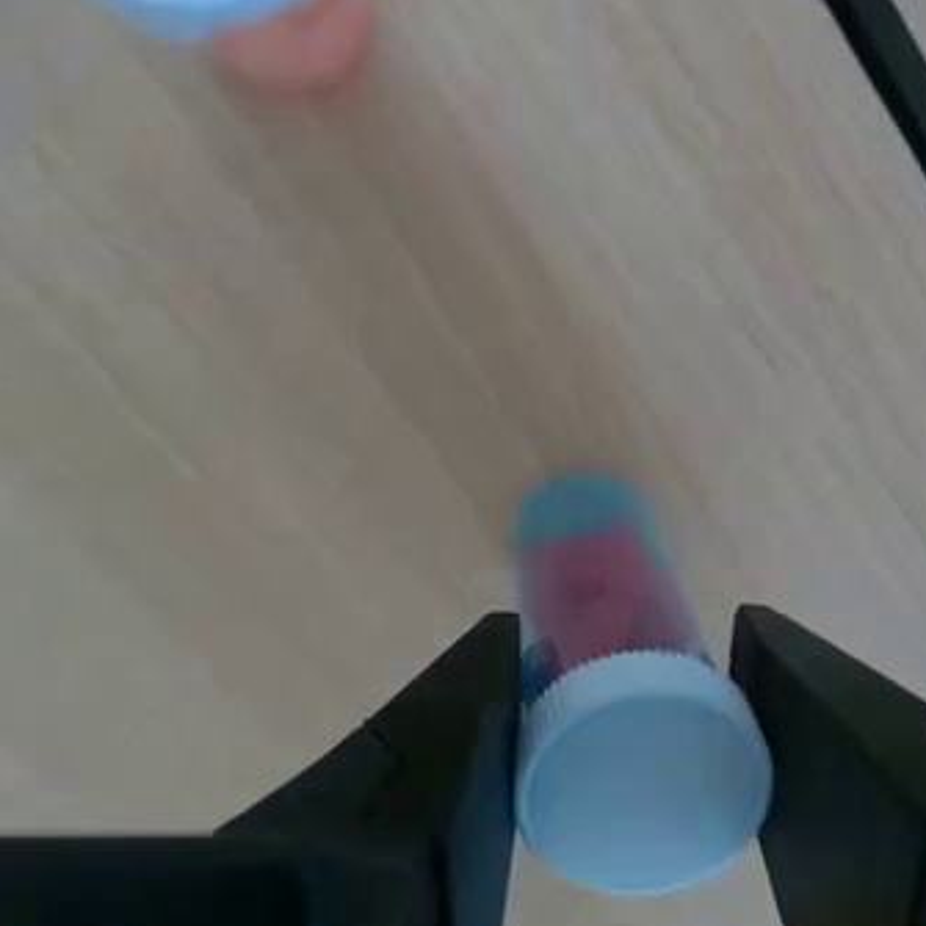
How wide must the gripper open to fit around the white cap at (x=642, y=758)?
24 millimeters
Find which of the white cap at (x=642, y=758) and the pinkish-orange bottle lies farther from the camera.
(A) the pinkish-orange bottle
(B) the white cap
A
